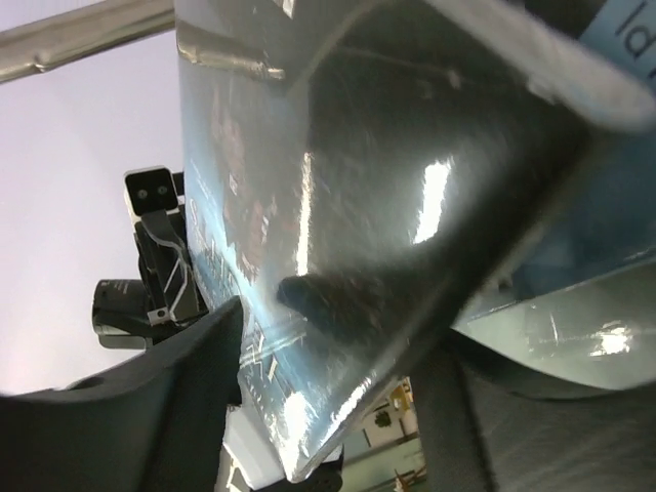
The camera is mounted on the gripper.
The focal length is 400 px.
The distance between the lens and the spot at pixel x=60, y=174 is 63.3cm.
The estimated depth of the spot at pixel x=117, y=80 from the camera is 60.1cm.
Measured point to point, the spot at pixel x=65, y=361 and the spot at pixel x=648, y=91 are 92.9cm apart.
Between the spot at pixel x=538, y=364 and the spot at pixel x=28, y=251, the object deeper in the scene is the spot at pixel x=28, y=251.
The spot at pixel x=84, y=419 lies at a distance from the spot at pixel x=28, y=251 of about 78.1cm.
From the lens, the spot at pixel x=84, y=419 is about 4.8cm away.
